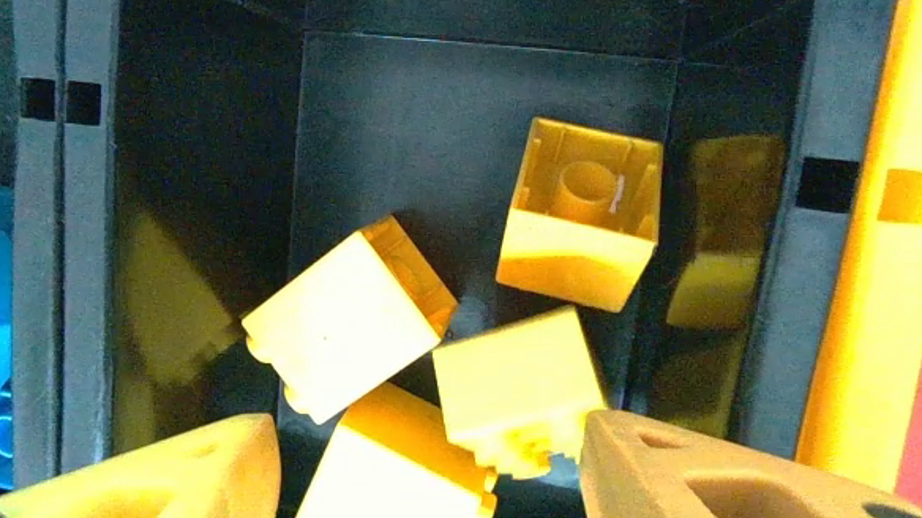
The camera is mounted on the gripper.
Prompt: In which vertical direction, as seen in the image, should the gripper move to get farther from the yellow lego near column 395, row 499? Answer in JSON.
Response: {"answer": "up"}

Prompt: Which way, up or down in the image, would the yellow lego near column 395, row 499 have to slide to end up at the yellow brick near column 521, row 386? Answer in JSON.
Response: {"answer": "up"}

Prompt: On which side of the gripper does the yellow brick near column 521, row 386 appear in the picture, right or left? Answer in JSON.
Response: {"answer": "right"}

